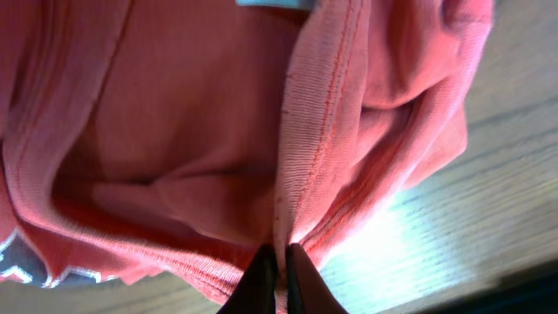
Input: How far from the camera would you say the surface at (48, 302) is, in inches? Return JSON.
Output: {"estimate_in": 7.4}
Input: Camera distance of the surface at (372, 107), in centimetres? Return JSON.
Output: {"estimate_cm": 12.3}
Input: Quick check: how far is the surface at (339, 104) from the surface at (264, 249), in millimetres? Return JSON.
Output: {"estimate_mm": 62}
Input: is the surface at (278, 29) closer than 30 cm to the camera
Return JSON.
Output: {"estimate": true}
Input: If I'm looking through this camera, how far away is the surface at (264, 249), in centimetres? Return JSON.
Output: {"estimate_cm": 8.5}
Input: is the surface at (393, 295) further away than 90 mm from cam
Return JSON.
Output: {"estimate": true}
